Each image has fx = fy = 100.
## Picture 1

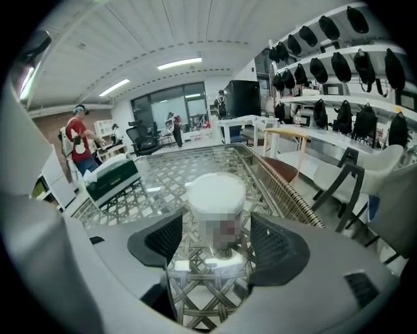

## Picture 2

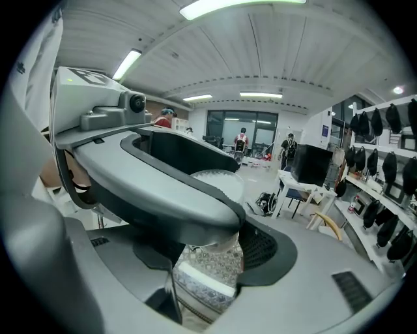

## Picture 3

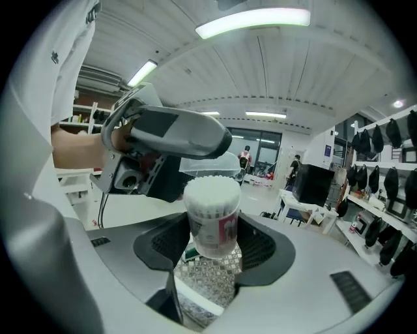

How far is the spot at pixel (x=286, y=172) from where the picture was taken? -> 3.204 m.
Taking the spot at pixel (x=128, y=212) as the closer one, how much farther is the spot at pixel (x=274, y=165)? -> 2.596 m.
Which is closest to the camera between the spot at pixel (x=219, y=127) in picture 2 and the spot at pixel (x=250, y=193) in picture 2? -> The spot at pixel (x=250, y=193) in picture 2.
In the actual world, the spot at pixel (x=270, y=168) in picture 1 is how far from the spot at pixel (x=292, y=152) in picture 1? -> 1.694 m.
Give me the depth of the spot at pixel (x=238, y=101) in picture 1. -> 1.030 m.
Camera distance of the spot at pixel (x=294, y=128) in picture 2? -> 3.158 m.
